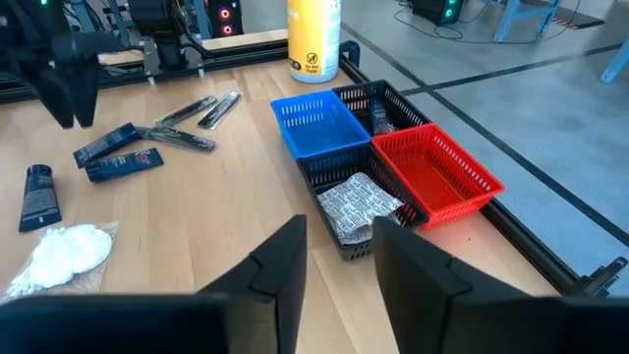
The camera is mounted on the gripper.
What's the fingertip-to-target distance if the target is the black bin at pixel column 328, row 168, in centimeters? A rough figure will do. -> 35 cm
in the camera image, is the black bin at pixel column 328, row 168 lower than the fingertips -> no
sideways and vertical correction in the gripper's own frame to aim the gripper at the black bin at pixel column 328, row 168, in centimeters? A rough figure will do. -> right 1 cm, down 10 cm
